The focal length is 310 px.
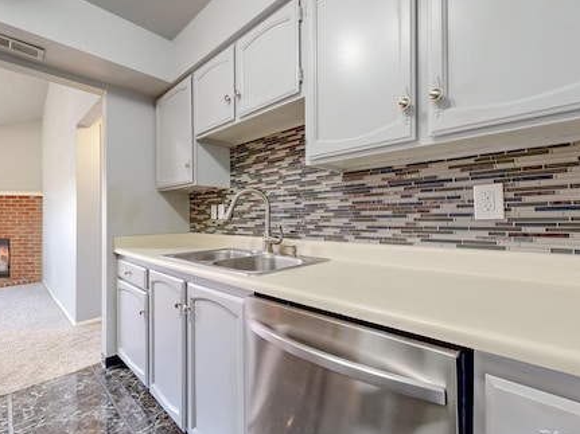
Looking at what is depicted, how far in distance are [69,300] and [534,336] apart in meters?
3.74

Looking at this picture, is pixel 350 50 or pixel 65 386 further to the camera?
pixel 65 386

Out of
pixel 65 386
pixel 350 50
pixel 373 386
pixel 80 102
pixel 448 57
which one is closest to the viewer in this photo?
pixel 373 386

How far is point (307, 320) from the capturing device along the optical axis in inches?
33.7

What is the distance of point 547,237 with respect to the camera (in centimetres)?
105

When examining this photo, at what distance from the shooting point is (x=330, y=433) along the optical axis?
0.81 m

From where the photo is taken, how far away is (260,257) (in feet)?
5.72

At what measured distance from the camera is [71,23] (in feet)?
5.41

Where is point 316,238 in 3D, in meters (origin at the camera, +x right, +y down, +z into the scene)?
(0.13, 0.11, 1.66)

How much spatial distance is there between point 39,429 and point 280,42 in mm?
2195

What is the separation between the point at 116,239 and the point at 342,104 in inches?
70.9

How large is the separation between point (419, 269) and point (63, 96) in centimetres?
414

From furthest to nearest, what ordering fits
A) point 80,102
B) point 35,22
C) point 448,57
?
point 80,102, point 35,22, point 448,57

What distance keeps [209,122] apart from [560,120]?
1.55 m

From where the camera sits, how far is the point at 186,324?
136 centimetres

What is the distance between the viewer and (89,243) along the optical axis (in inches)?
115

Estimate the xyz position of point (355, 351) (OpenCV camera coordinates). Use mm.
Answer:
(151, 320, 759)

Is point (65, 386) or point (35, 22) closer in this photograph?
point (35, 22)

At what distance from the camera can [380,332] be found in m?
0.73

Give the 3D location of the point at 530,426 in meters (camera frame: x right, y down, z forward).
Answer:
(0.39, 0.35, 0.56)

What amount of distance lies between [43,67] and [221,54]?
1.14 m

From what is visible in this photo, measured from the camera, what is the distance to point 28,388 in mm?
1770
